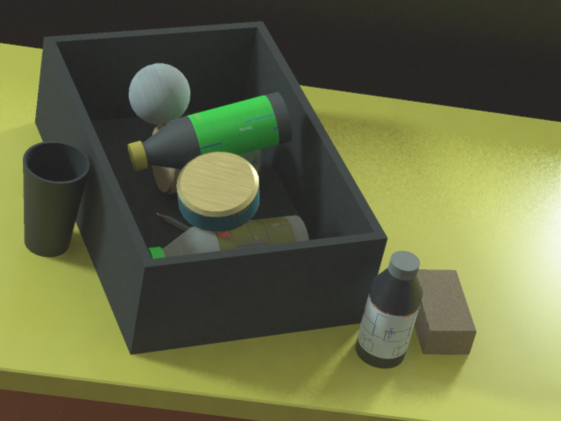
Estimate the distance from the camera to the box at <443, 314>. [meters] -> 1.97
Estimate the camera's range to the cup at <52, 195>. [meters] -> 1.92
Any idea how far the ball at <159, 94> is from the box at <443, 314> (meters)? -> 0.39
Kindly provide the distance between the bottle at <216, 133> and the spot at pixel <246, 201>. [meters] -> 0.10
